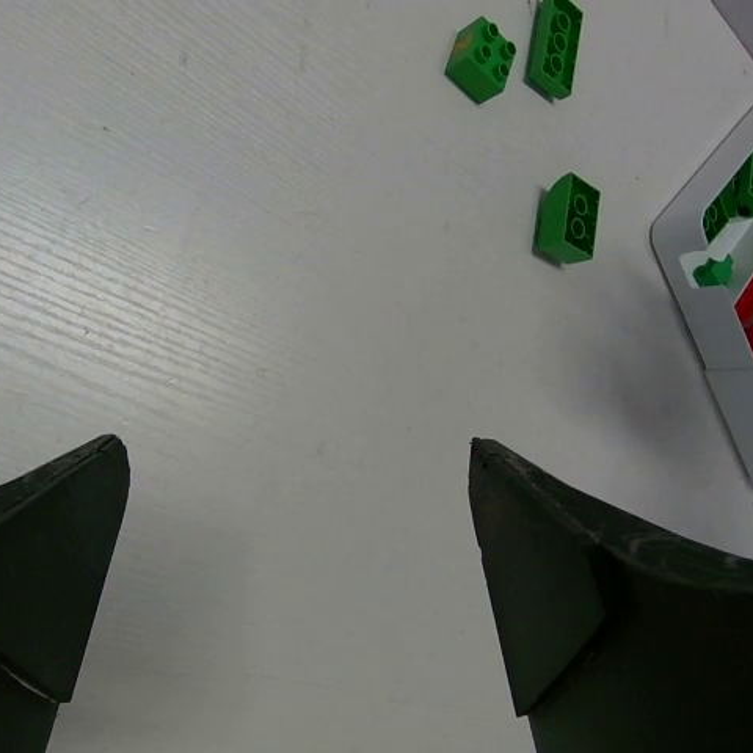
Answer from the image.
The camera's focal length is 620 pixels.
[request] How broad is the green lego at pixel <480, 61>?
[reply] 3.9 cm
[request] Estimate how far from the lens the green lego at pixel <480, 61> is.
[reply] 34.6 cm
